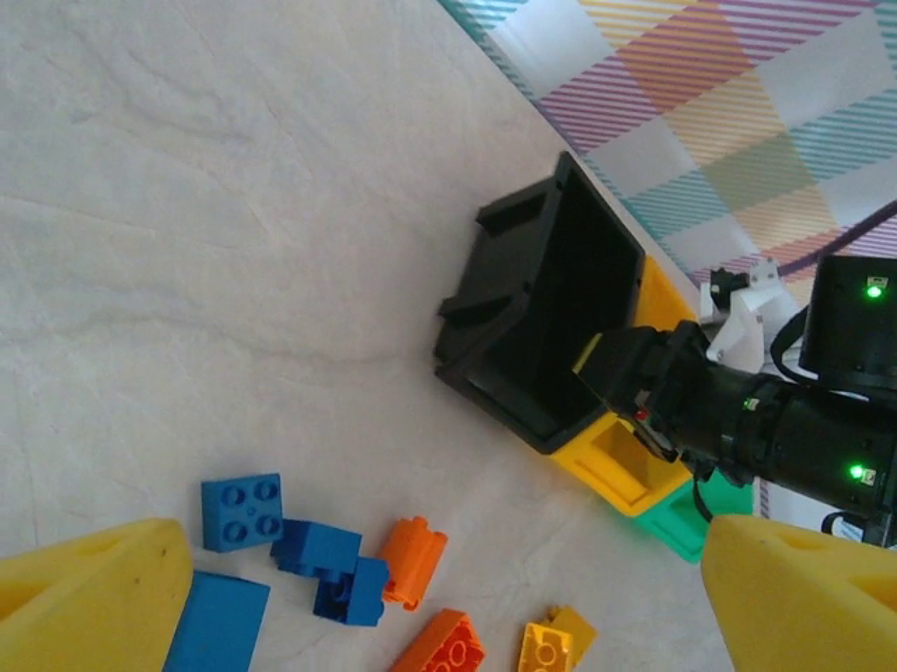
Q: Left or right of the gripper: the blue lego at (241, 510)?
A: left
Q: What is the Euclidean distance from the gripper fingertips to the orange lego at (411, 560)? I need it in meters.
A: 0.22 meters
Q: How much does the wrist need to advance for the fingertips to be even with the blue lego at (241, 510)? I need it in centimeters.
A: 12 centimeters
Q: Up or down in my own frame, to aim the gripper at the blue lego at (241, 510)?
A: down
